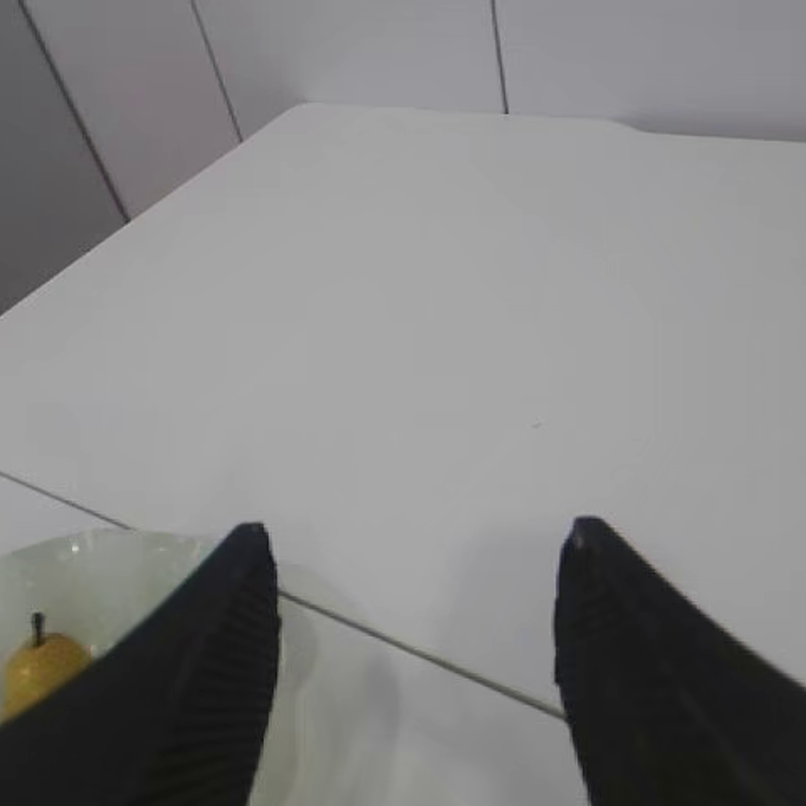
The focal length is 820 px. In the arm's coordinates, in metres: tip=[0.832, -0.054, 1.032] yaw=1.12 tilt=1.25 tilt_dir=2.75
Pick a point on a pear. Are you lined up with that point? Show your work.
Pear: pixel (51, 659)
Going straight down, the gripper lands: below the image
Gap right in the image ≈ -0.180 m
Gap up in the image ≈ 0.099 m
Image right, in the arm's axes = (cos(yaw), sin(yaw)) = (cos(1.12), sin(1.12)) = (0.436, 0.900)
Image up, in the arm's axes = (-sin(yaw), cos(yaw)) = (-0.900, 0.436)
Move = gap right * image right + gap up * image up = -0.180 * (0.436, 0.900) + 0.099 * (-0.900, 0.436) = (-0.168, -0.119) m
Target = tip + move = (0.832, -0.054) + (-0.168, -0.119) = (0.664, -0.173) m
Distance to move = sqrt((-0.168)^2 + (-0.119)^2) = 0.206 m
Lined up (within 0.02 m)? 0.206 >= 0.02, so no
